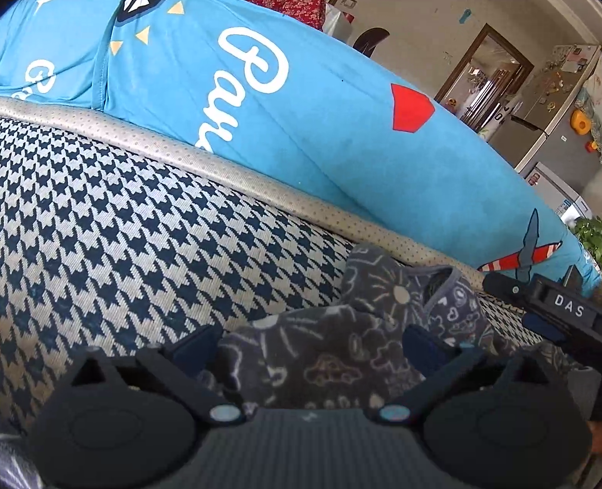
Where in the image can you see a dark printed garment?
[342, 342]

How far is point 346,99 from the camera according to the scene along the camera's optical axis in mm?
265

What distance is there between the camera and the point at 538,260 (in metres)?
0.367

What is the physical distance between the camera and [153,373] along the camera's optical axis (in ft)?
0.233

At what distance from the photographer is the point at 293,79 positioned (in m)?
0.253

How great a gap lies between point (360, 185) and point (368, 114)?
0.259 feet

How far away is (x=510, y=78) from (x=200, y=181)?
4.420 m

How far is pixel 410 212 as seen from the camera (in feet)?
1.060

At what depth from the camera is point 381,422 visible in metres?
0.055

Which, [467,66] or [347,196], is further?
[467,66]

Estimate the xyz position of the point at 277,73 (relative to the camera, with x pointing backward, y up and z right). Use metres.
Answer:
(-0.248, 0.171, -0.024)

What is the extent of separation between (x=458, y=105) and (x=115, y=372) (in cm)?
493.8

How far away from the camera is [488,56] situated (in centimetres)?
280.8

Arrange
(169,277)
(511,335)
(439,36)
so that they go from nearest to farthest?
1. (169,277)
2. (511,335)
3. (439,36)

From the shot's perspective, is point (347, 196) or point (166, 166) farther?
point (347, 196)

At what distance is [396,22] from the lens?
2.631 meters

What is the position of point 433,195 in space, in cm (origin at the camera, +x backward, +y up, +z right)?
(-31.5, 6.0, 15.8)

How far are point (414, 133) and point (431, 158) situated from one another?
0.119 feet
